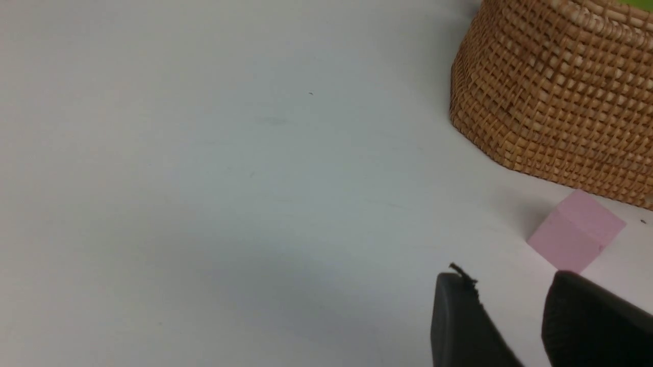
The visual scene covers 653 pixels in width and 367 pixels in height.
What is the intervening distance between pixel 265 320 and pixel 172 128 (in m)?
0.150

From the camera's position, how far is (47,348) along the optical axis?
19.2 centimetres

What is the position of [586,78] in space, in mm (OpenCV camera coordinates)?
(167, -72, 300)

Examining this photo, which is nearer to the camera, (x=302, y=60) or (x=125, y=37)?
(x=125, y=37)

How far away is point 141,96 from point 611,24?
30.4 centimetres

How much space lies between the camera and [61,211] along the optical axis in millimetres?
240

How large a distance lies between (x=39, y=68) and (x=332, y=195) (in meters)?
0.218

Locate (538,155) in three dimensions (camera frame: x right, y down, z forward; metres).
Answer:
(0.157, -0.025, 0.345)

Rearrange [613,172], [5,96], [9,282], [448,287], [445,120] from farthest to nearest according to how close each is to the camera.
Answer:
[445,120]
[613,172]
[5,96]
[9,282]
[448,287]

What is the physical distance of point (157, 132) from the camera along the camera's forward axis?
0.297m

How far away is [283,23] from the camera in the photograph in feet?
1.446

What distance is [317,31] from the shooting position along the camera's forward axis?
445mm

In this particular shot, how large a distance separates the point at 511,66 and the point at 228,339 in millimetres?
261

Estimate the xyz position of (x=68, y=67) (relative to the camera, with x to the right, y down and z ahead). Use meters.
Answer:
(-0.182, -0.085, 0.323)

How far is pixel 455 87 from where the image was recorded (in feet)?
1.301

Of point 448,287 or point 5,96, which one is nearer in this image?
point 448,287

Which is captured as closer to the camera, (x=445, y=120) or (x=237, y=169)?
(x=237, y=169)

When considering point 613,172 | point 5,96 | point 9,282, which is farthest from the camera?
point 613,172

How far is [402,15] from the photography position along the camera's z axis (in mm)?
519

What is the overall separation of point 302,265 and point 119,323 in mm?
92

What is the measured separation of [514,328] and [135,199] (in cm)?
22.1

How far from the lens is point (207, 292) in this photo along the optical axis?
0.227m

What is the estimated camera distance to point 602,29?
280mm
